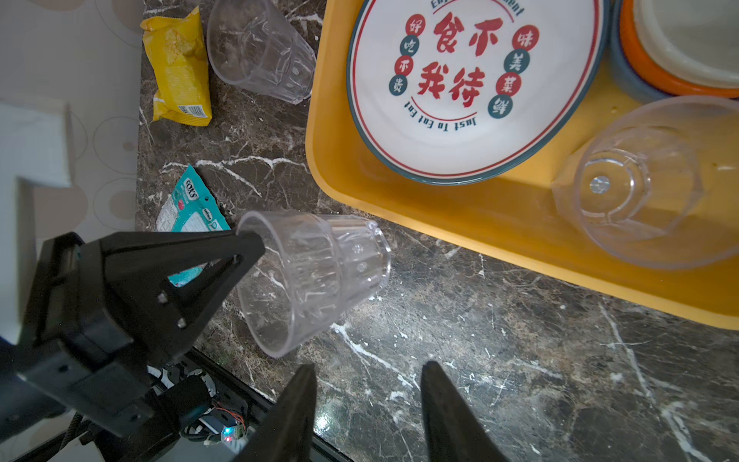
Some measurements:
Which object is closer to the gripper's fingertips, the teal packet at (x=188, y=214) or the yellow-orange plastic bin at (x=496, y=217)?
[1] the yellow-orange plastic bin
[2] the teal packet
1
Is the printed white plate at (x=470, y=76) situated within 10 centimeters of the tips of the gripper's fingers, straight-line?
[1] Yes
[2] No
2
